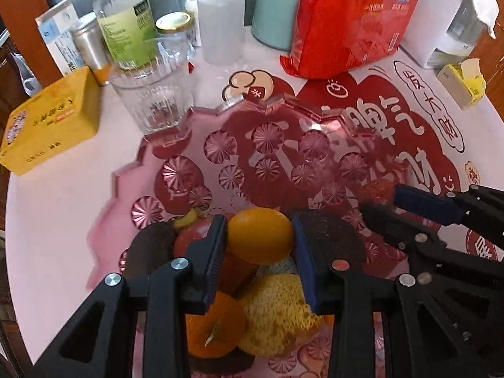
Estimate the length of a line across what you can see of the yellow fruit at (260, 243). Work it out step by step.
True size ≈ 2.9 cm
Edge pixels: (260, 207), (260, 264)
Apparent size = 264 − 207 = 57 px
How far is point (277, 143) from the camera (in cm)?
20.4
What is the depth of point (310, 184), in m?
0.208
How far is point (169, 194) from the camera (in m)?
0.177
